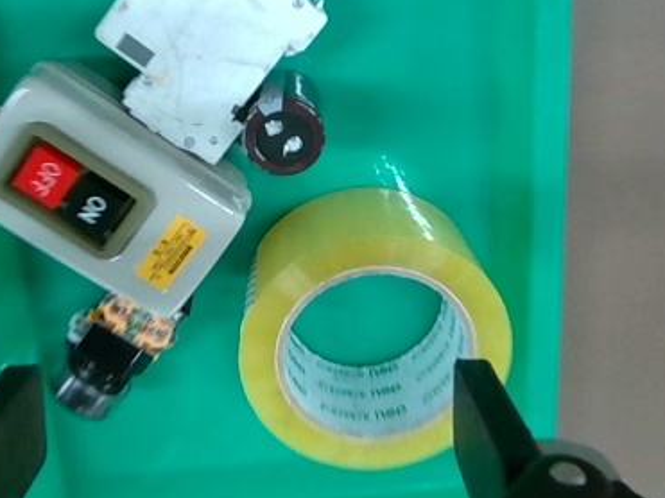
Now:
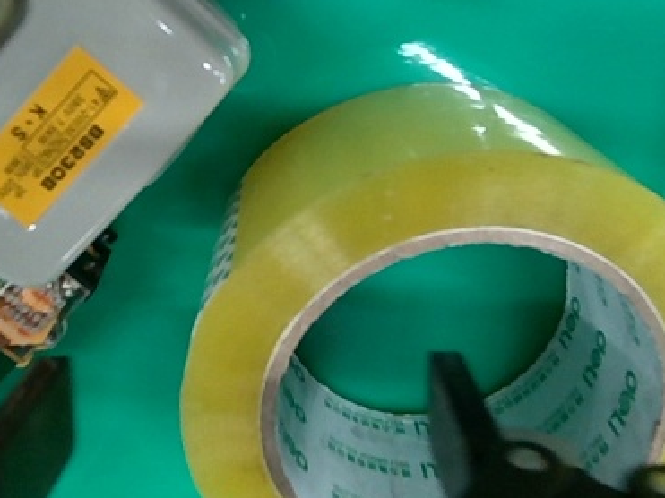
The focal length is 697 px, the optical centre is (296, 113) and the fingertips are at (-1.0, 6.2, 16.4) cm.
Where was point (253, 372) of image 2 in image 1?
[271, 345]
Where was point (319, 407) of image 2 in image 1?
[313, 365]
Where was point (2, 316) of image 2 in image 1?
[146, 334]
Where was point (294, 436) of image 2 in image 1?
[298, 379]
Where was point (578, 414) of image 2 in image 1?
[444, 359]
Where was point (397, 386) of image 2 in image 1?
[356, 351]
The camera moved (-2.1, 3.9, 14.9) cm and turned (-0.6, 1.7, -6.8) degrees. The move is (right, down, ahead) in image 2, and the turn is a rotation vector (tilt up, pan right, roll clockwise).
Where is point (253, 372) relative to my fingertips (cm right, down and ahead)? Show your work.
Same point in image 1: (271, 345)
Lens distortion: small
Corrected for the turn = (271, 345) rotated by (0.6, -1.7, 6.8) degrees = (224, 332)
Disparity in y = 332 − 372 = -40 px
Pixels from centre = 332 − 113 = 219 px
Depth = (focal length × move down − pixels from centre × move ahead) / disparity = (697 × 3.9 − 219 × 14.9) / (-40) = (2718.3 − 3263.1) / (-40) = -544.8 / (-40) = 13.6 cm
Right of the camera = (x − centre x) × depth / focal length = (253 − 296) × 13.6 / 697 = -0.8 cm
Down from the camera = (y − centre y) × depth / focal length = (372 − 113) × 13.6 / 697 = 5.1 cm
Offset = (right, down, depth) − fingertips = (-0.8, 5.1, 13.6) − (-1.0, 6.2, 16.4) = (0.2, -1.1, -2.8) cm
Between the fingers? maybe
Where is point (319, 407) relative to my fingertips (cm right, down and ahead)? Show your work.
Same point in image 1: (313, 365)
Lens distortion: small
Corrected for the turn = (313, 365) rotated by (0.6, -1.7, 6.8) degrees = (263, 356)
Disparity in x = 263 − 319 = -56 px
Pixels from centre = 263 − 296 = -33 px
Depth = (focal length × move right − pixels from centre × move ahead) / disparity = (697 × (-2.1) − (-33) × 14.9) / (-56) = (-1463.7 − (-491.7)) / (-56) = -972 / (-56) = 17.4 cm
Right of the camera = (x − centre x) × depth / focal length = (319 − 296) × 17.4 / 697 = 0.6 cm
Down from the camera = (y − centre y) × depth / focal length = (407 − 113) × 17.4 / 697 = 7.3 cm
Offset = (right, down, depth) − fingertips = (0.6, 7.3, 17.4) − (-1.0, 6.2, 16.4) = (1.6, 1.1, 1.0) cm
Between the fingers? maybe
